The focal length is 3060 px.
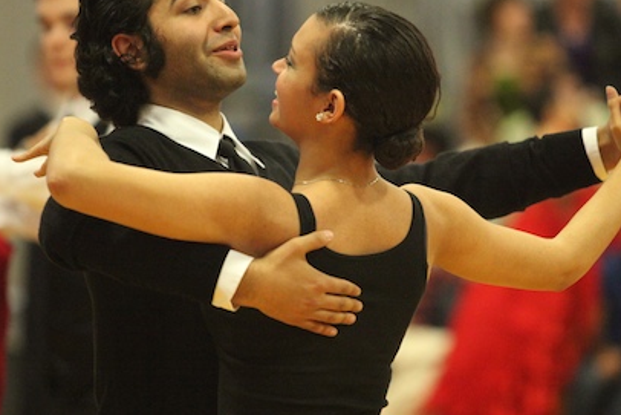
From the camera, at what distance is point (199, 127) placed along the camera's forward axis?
5.35 m

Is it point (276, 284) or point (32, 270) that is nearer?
point (276, 284)

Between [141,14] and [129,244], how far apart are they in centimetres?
69

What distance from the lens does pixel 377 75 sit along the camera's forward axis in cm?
469

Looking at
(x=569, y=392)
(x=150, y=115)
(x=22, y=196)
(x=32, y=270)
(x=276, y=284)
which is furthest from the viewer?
(x=569, y=392)

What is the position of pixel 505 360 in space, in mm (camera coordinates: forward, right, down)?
(13805, 879, 690)

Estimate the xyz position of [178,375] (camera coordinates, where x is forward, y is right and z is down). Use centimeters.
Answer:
(528, -23, 29)

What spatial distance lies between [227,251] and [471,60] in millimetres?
12713

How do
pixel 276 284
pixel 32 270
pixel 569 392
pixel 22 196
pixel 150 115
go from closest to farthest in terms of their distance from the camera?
pixel 276 284 → pixel 150 115 → pixel 22 196 → pixel 32 270 → pixel 569 392

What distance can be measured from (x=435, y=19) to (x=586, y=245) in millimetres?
14603

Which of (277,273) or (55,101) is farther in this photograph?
(55,101)

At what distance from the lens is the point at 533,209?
13979 millimetres

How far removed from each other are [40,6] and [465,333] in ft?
20.2

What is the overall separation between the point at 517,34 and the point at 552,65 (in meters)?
0.56

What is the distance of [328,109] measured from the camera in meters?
4.75

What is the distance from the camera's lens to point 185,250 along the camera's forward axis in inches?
185

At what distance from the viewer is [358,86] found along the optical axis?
4696mm

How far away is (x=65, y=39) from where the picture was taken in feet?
26.1

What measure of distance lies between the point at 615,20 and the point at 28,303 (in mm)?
6589

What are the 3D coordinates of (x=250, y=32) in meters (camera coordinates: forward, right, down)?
(18.15, -0.36, -1.03)

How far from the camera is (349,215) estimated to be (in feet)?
15.5

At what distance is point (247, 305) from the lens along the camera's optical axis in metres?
4.61

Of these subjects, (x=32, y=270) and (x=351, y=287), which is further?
(x=32, y=270)
